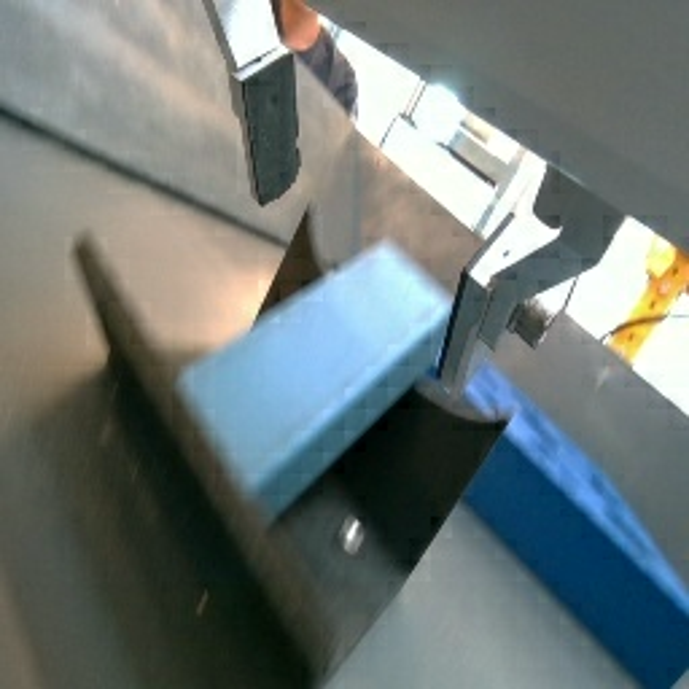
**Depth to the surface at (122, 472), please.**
5.2 inches

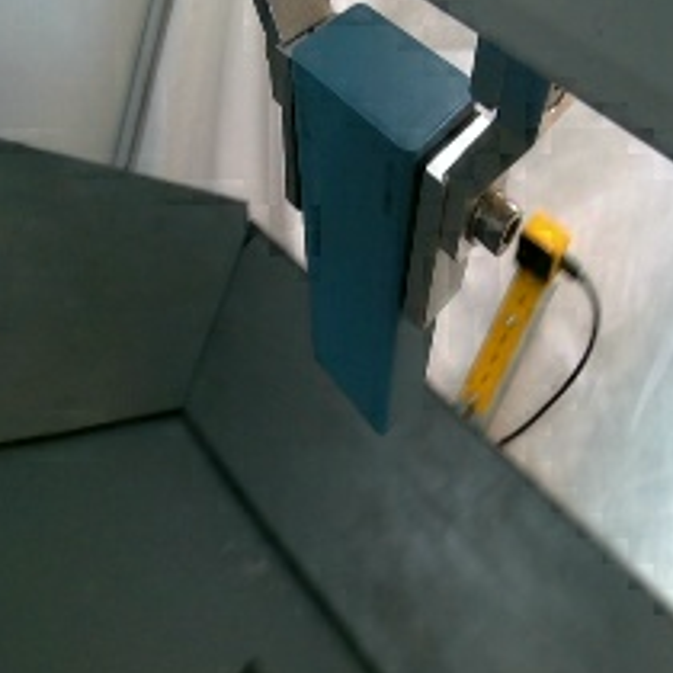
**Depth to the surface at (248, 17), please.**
33.0 inches

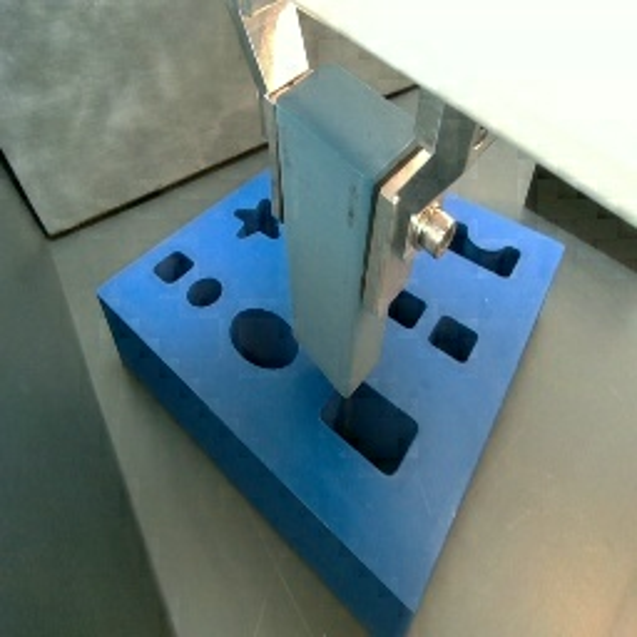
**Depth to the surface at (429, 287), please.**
9.8 inches

